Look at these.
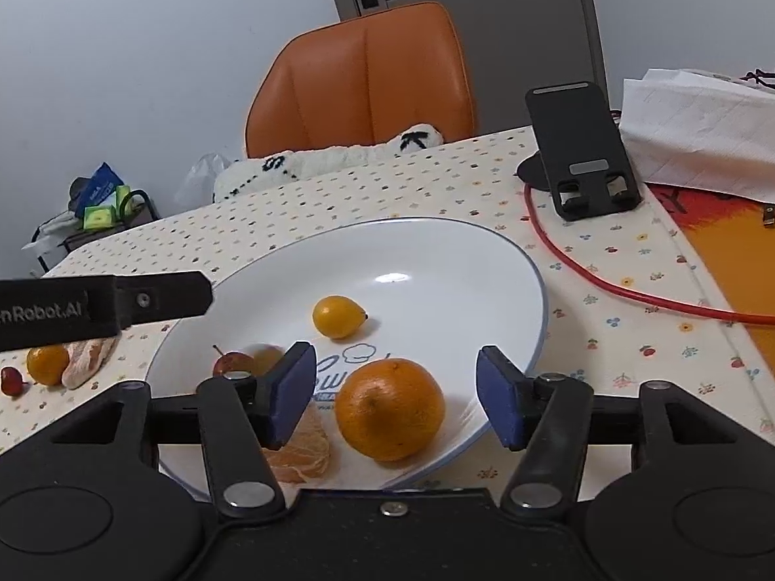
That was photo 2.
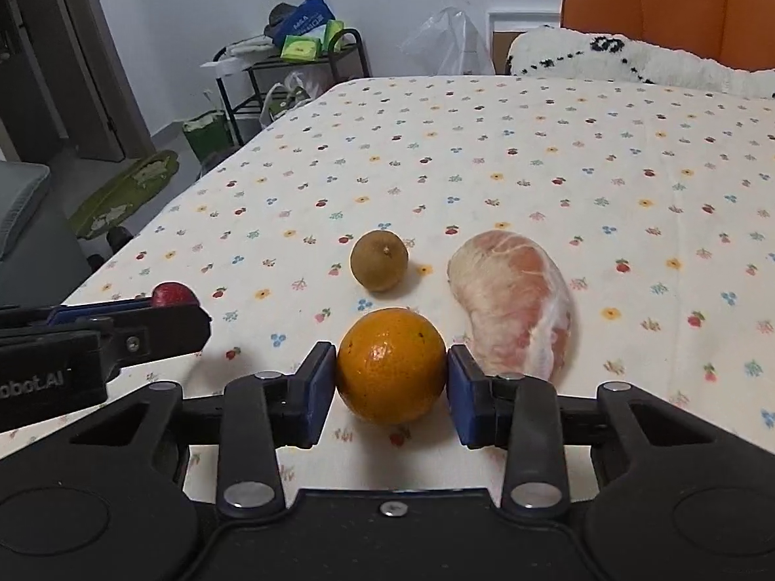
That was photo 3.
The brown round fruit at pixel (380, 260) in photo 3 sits 21.4 centimetres from the camera.
